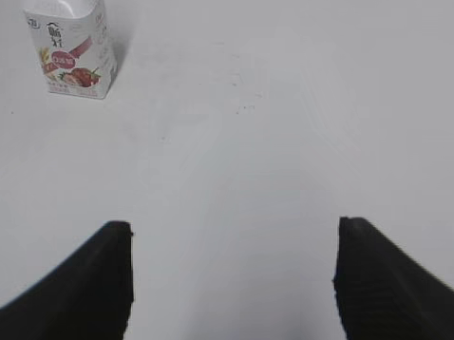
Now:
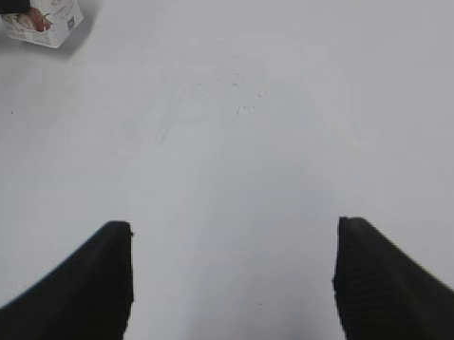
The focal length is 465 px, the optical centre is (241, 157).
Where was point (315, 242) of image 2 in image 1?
[315, 242]
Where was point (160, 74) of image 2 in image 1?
[160, 75]
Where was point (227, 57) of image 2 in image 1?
[227, 58]
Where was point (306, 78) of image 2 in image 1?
[306, 79]
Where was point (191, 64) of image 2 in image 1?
[191, 64]
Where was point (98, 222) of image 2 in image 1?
[99, 223]
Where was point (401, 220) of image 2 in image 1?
[400, 221]
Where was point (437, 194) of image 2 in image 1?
[436, 194]
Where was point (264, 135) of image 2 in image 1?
[264, 135]
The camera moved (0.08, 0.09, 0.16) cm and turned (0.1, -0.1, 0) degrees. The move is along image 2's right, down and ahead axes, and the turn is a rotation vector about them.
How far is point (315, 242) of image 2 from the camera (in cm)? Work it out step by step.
Same point in image 1: (315, 242)
Lens distortion: small
Corrected for the turn = (315, 242) rotated by (-0.1, 0.1, 0) degrees = (316, 243)
Parallax in x = 316 - 315 = 1 px, too small to triangulate
Depth ~ 38.3 cm
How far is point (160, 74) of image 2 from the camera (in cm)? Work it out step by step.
Same point in image 1: (160, 75)
Lens distortion: small
Corrected for the turn = (160, 75) rotated by (-0.1, 0.1, 0) degrees = (161, 76)
Parallax in y = 76 - 74 = 2 px, too small to triangulate
Depth ~ 48.2 cm
